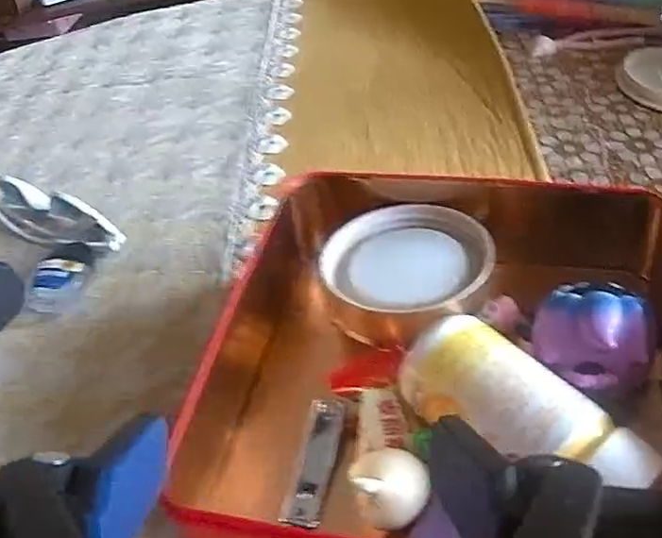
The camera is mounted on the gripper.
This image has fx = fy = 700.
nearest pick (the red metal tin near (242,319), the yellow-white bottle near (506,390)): the yellow-white bottle
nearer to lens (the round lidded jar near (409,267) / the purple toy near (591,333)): the purple toy
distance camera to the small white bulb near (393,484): 24.6 centimeters
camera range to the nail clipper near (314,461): 28.1 centimeters
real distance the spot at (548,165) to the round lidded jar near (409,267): 16.3 centimeters
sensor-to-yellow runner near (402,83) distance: 51.3 centimeters
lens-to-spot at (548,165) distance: 42.4 centimeters
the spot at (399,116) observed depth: 48.1 centimeters
